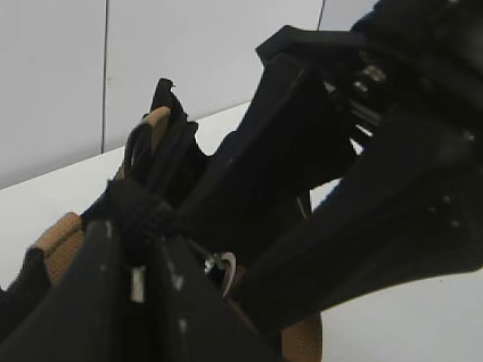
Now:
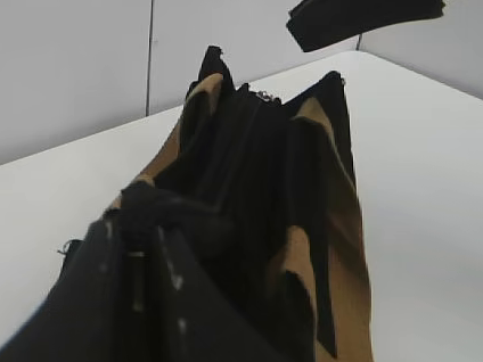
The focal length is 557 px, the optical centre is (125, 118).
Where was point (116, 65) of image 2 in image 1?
[70, 102]
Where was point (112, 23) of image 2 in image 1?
[65, 60]
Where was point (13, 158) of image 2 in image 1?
out of view
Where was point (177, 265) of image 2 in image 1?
on the gripper
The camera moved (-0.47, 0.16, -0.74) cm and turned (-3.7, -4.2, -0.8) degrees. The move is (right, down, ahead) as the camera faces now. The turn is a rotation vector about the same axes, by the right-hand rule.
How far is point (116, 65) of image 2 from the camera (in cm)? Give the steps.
Match in image 1: (70, 102)
Lens distortion: small
Without the rotation = (70, 102) rotated by (3.7, 4.2, 0.8) degrees = (111, 66)
Parallax in x = 111 - 116 = -5 px, too small to triangulate
Estimated depth ≈ 63.1 cm
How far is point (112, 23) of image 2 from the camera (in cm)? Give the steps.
Match in image 1: (65, 60)
Lens distortion: small
Without the rotation = (65, 60) rotated by (3.7, 4.2, 0.8) degrees = (107, 23)
Parallax in x = 107 - 112 = -5 px, too small to triangulate
Estimated depth ≈ 60.1 cm
